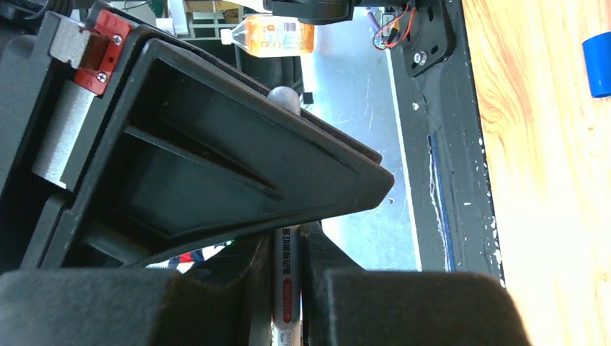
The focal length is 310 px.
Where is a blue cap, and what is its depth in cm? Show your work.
Pixel: (596, 45)
Endpoints: (596, 35), (596, 96)
Size in the image = 96 - 35 = 61 px
Real size: about 3.1 cm
Distance = focal length * real size / size in the image = 310 * 3.1 / 61 = 15.8 cm
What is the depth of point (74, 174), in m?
0.081
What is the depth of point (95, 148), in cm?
8.0
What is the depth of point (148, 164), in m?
0.095
